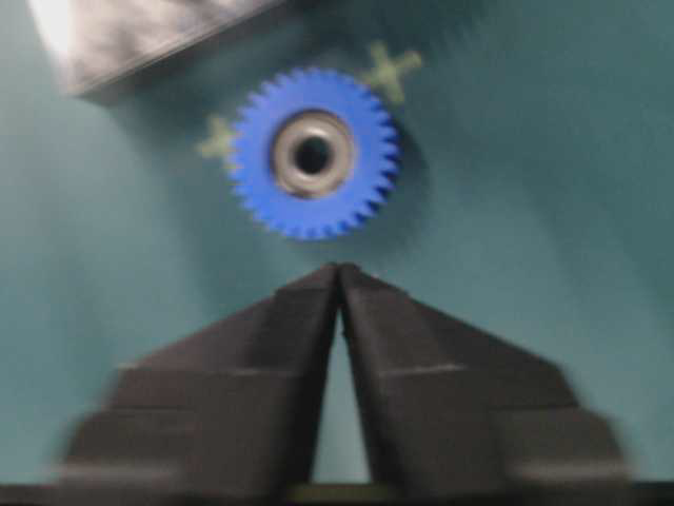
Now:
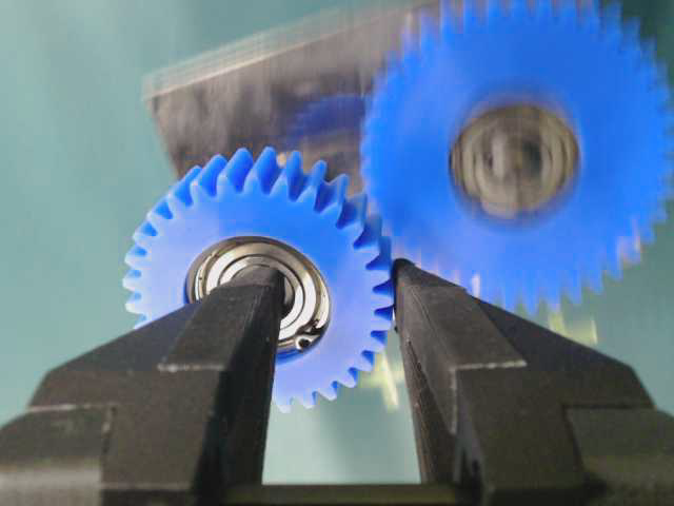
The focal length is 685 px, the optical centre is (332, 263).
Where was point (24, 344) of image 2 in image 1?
out of view
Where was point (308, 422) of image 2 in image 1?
[154, 204]
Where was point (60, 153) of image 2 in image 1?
out of view
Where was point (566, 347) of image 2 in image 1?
on the gripper
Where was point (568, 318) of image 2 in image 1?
[388, 38]
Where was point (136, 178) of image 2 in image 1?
out of view
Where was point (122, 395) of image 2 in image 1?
on the gripper
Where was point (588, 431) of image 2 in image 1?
on the gripper
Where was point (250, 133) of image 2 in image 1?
out of view
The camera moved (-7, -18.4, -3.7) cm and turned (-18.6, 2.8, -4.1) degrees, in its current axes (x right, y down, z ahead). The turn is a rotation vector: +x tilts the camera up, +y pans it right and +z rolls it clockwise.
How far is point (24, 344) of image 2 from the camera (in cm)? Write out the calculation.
Same point in image 1: out of view, so can't triangulate
Depth ≈ 30.0 cm
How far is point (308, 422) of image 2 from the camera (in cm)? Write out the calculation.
Same point in image 1: (154, 204)
Lens distortion: small
Without the rotation = (154, 204) rotated by (18.6, -2.8, 4.1) degrees = (113, -54)
Disparity in y = -54 − 422 = -476 px
Pixels from centre = -54 − 263 = -317 px
Depth = (focal length × move down − pixels from centre × move ahead) / disparity = (685 × (-18.4) − (-317) × (-3.7)) / (-476) = (-12604 − 1172.9) / (-476) = -13776.9 / (-476) = 28.9 cm
